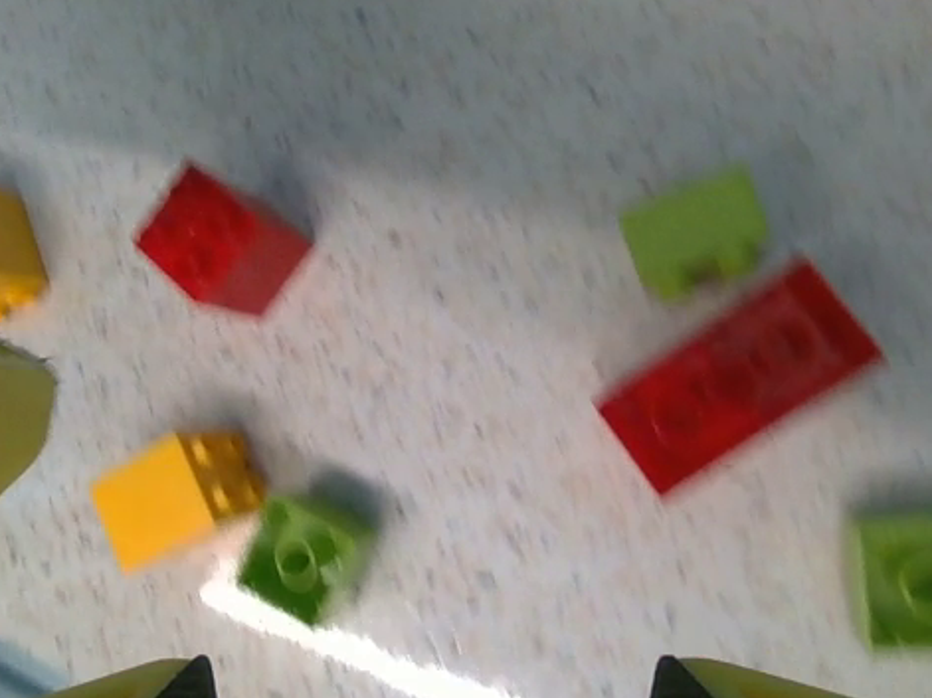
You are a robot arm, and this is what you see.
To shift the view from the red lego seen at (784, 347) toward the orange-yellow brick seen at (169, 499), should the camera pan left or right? left
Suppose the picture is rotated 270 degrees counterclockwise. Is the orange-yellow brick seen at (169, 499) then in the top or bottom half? top
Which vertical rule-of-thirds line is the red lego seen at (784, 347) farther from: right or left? left
